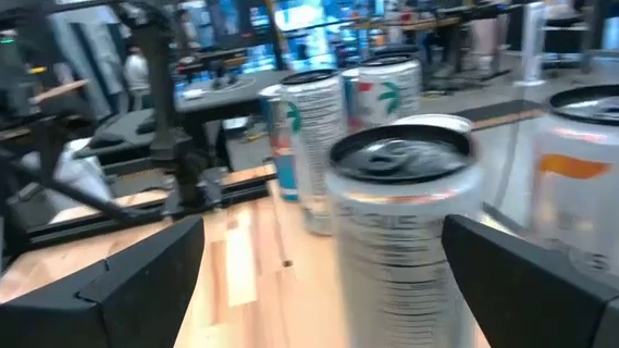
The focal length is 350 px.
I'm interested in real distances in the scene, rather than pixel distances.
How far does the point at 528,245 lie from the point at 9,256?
0.902m

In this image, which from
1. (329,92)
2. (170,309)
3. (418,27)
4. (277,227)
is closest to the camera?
(170,309)

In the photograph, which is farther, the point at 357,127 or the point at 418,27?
the point at 418,27

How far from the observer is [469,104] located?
3.701 metres

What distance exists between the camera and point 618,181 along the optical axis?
0.421 ft

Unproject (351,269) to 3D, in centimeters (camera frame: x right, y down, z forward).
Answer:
(1.6, 3.7, 13.7)

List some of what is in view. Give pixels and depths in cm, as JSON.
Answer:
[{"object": "silver can", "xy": [406, 240], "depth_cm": 12.0}]

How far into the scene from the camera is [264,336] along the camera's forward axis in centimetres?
43.4

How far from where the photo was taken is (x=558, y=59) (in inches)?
156.34

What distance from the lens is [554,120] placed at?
14.3cm

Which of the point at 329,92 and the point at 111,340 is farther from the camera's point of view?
the point at 329,92

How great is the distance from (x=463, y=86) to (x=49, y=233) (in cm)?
450.8

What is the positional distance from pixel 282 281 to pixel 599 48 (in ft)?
15.154

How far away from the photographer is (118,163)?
111.5cm

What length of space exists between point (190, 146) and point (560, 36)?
453.2 cm

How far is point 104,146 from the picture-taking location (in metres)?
1.112

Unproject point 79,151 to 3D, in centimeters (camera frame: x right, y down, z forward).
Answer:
(-74.8, -7.2, 110.3)

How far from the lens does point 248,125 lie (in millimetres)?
3891
